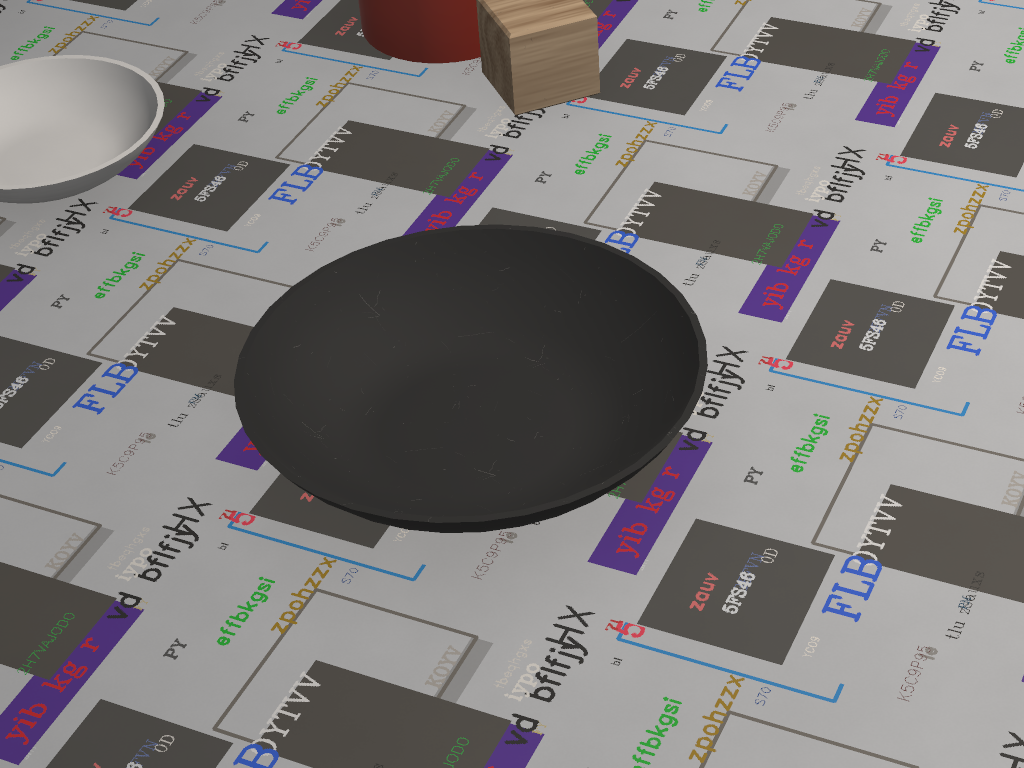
Need to know the nearer one: the block at x=539, y=51 or the bowl at x=471, y=377. the bowl
Range to the spot at x=553, y=180? about 91.2 cm
How far from the camera would you say the spot at x=990, y=2 is? about 100.9 cm
At what distance from the camera does the spot at x=286, y=331 appear? about 79.1 cm
Has the spot at x=379, y=611 got more than 100 cm of space between it and the camera? no
Work out how far the bowl at x=471, y=377 is from the block at x=539, y=51. about 20.4 cm
Distance of the spot at x=192, y=479 from the lens? about 77.2 cm
